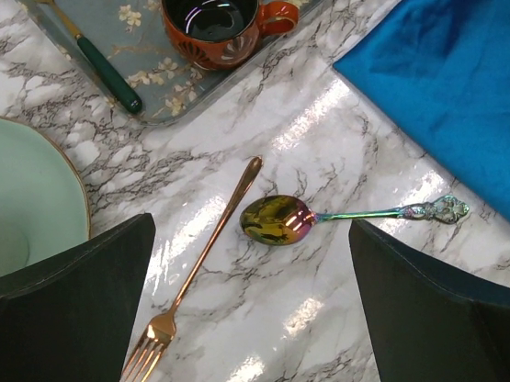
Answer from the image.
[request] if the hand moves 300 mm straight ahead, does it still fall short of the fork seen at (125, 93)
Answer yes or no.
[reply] no
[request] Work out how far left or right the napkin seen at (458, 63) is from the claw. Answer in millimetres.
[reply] right by 190 mm
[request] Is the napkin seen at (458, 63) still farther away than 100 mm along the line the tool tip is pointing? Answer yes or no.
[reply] yes
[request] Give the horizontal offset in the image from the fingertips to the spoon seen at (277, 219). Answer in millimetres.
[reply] right by 18 mm
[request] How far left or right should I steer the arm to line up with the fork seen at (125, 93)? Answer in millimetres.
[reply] left by 112 mm
